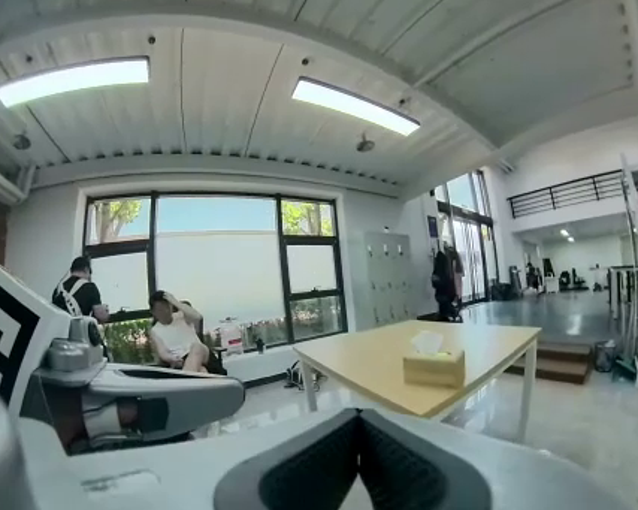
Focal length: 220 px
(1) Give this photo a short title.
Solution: Bright room with a wooden-topped table
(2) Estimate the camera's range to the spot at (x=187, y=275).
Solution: Approximately 266 centimetres.
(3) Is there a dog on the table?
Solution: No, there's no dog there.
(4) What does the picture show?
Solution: A wide-angle view of a bright indoor space with a tissue box on a light wood table, two people near a large window, and gray robotic equipment in the foreground.
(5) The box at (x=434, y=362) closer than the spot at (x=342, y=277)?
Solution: Yep
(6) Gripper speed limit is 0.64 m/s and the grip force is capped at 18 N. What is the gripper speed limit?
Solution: The gripper speed limit is 0.64 m/s.
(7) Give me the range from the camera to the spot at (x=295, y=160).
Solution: Depth: 302 centimetres.
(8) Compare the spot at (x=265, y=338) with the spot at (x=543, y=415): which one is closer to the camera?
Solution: Pretty sure it's the spot at (x=543, y=415).
